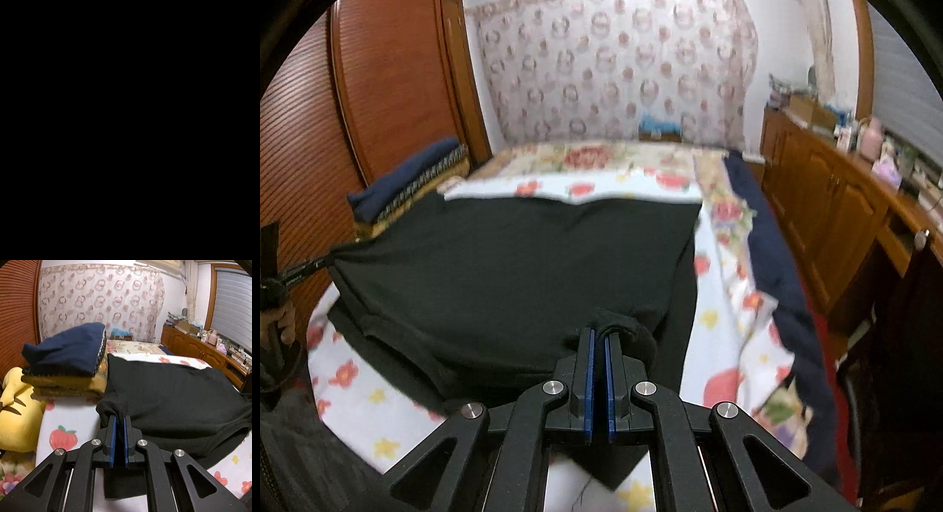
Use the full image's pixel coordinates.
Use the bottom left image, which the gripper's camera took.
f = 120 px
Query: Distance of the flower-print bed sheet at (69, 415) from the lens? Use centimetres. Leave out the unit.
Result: 18.2
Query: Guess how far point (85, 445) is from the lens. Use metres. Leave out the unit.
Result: 0.070
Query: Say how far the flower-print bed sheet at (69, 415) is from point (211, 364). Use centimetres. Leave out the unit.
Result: 159.2
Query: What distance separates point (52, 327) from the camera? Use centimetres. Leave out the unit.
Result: 155.9
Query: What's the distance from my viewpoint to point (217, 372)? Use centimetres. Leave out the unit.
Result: 39.4
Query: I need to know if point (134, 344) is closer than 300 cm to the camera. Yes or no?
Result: yes
